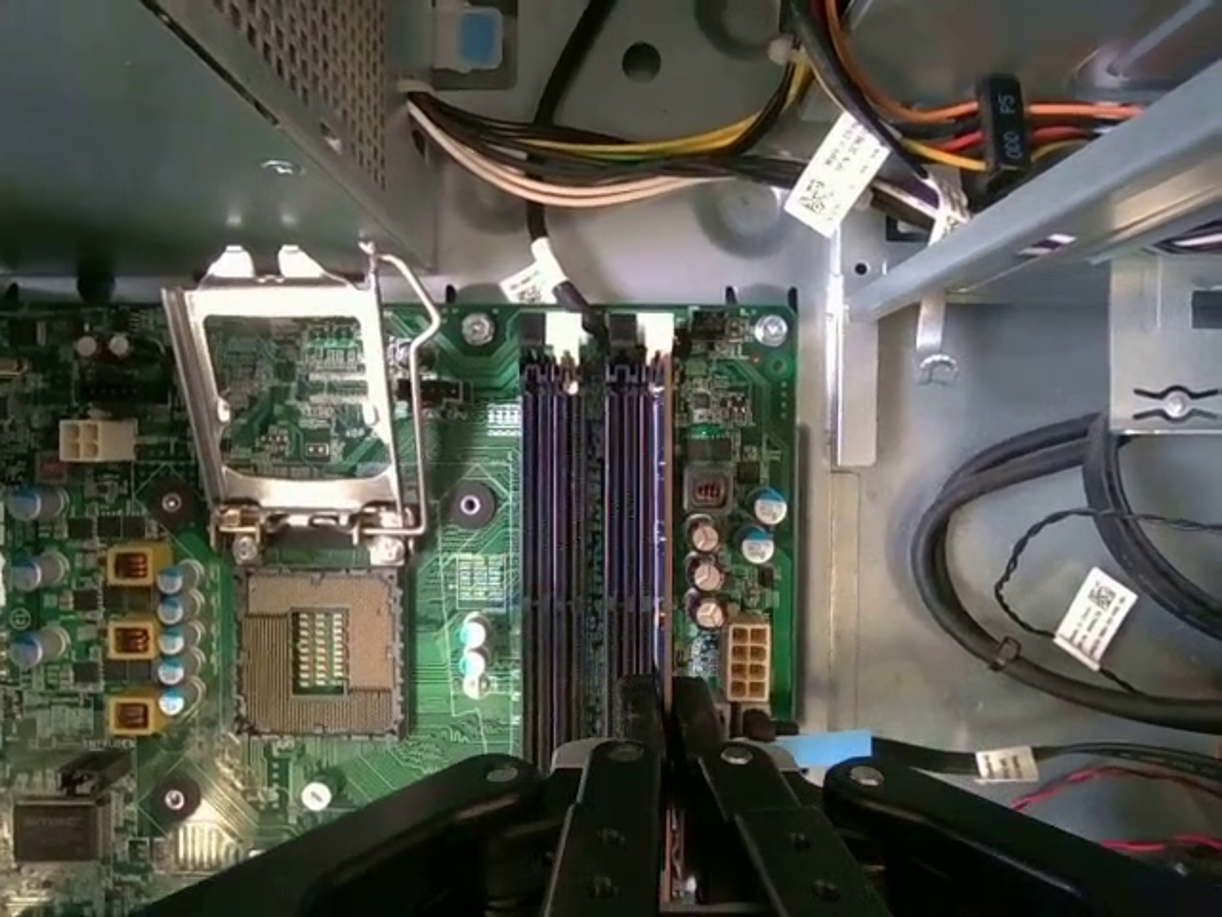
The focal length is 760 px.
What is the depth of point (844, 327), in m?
0.19
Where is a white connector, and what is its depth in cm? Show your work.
Position in the image: (747, 661)
Opposite edges: (746, 616), (746, 703)
Size in the image = 703 - 616 = 87 px
Physical size: about 2.1 cm
Depth = focal length * physical size / size in the image = 760 * 2.1 / 87 = 18.3 cm
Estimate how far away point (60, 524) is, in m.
0.19
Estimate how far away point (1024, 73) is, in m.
0.16
